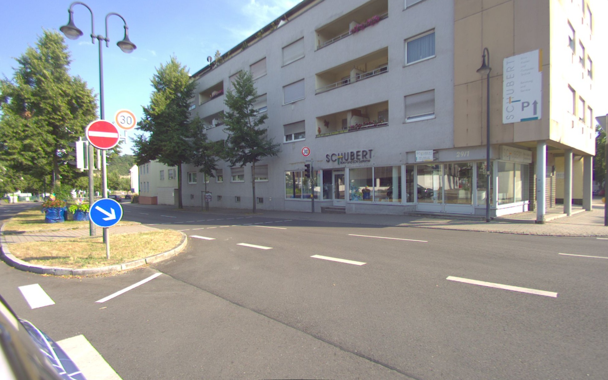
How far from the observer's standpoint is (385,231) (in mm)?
12293

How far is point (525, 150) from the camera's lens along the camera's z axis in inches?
619

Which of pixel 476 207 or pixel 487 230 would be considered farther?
pixel 476 207

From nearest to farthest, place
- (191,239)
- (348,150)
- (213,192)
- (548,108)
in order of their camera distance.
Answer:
(191,239) < (548,108) < (348,150) < (213,192)

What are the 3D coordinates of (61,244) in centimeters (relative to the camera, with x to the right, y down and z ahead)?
(-673, 154, 893)

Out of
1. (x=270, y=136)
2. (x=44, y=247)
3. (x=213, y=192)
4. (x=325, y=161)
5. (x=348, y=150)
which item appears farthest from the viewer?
(x=213, y=192)

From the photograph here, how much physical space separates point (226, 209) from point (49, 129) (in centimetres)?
1491

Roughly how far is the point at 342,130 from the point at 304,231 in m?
11.1

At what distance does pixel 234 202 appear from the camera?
95.3ft

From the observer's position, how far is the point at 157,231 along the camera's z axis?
12345mm

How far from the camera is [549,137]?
1143 cm

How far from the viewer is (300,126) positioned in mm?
22039

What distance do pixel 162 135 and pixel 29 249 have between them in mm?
23677

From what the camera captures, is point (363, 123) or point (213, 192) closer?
point (363, 123)

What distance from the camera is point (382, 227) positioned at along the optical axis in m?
13.4

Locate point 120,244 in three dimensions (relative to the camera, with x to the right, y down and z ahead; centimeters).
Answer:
(-512, 154, 903)

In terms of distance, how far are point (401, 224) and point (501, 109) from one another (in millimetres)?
5985

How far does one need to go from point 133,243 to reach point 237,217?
12.3 metres

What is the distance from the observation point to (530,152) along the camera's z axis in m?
16.3

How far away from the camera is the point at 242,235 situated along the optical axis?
11.5 m

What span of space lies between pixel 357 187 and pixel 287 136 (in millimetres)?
7921

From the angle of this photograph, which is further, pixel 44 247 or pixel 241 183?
pixel 241 183

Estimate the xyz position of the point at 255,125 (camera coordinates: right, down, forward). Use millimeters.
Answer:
(-3150, -4388, 22641)
